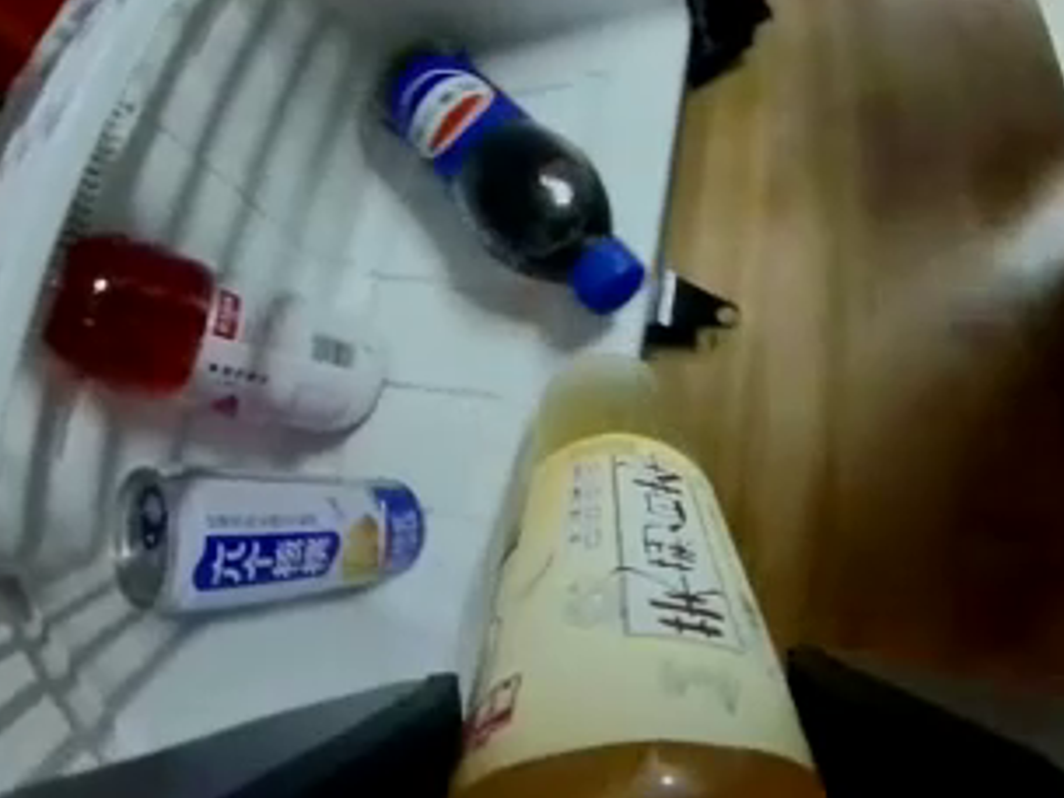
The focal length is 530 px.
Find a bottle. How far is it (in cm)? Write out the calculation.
Position in the image: (526, 190)
Opposite edges: (471, 216), (564, 142)
Span in pixels = sqrt((564 - 471)^2 + (216 - 142)^2) = 119 px
True span: about 5.1 cm
Distance from the camera = focal length * true span / span in pixels = 530 * 5.1 / 119 = 22.7 cm
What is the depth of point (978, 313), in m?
0.249
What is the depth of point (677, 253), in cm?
30.9
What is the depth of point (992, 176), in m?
0.257
